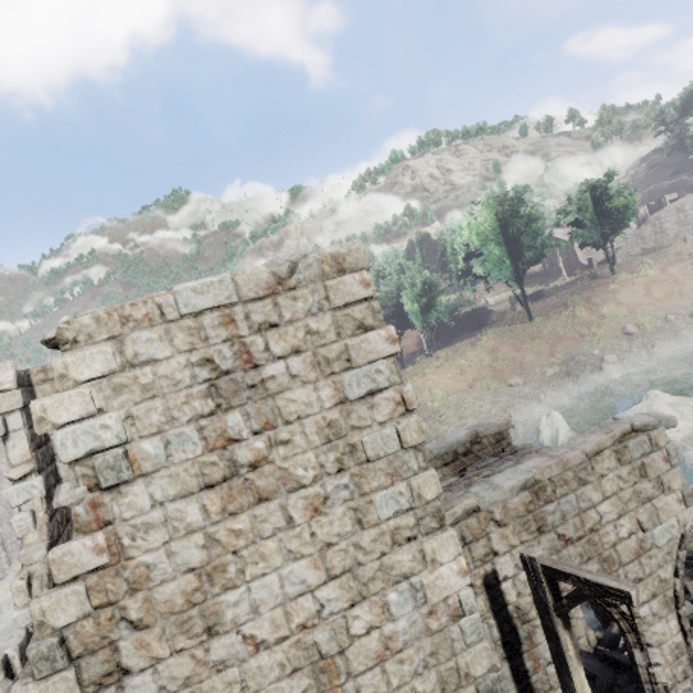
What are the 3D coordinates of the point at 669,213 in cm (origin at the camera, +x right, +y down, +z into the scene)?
(3416, -1426, 5629)

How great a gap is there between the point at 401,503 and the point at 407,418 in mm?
1146

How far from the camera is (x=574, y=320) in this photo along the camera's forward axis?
4403 cm

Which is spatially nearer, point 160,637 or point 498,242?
point 160,637

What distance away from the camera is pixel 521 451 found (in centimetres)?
1236

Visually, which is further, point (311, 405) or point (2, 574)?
point (2, 574)

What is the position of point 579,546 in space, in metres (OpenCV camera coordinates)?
(4.12, 3.59, 9.42)

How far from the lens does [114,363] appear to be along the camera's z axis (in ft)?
17.9

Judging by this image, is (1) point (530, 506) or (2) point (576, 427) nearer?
(1) point (530, 506)

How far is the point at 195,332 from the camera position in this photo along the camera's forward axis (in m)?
5.89

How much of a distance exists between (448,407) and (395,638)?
107ft

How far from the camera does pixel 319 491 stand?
6381 millimetres

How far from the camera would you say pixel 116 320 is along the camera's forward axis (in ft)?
18.1

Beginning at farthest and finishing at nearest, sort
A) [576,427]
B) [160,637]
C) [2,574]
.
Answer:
[2,574] → [576,427] → [160,637]

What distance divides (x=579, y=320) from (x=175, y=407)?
43.9 m

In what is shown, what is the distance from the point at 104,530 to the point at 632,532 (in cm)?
939

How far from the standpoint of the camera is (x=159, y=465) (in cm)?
561

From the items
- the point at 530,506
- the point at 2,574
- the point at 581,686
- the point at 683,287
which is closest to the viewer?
the point at 581,686

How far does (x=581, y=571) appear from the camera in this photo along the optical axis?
6932mm

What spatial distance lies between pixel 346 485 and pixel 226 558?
5.79ft

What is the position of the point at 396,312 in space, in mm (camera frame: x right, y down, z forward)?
(4895, -3468, 51274)

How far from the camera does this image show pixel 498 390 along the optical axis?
3951 cm

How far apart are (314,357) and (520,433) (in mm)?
29268
